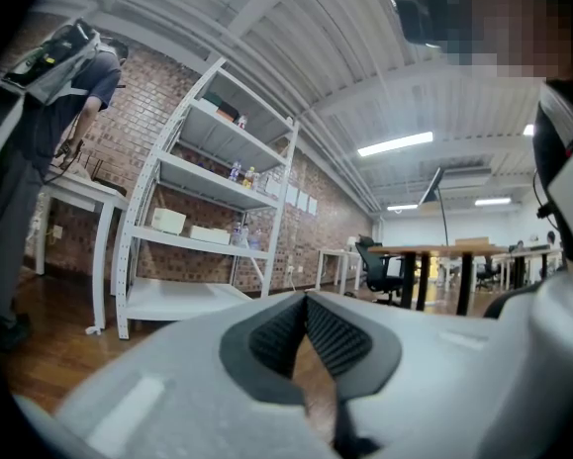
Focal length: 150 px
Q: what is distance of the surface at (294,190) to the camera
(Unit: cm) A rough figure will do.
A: Roughly 220 cm from the viewpoint.
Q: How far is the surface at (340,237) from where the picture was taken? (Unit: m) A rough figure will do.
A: It's roughly 3.27 m from the lens.
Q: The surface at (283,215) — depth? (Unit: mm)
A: Roughly 2059 mm.
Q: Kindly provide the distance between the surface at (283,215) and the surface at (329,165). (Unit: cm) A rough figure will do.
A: roughly 172 cm
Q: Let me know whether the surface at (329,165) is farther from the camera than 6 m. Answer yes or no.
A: No.
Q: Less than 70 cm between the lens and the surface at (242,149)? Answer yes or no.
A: No.
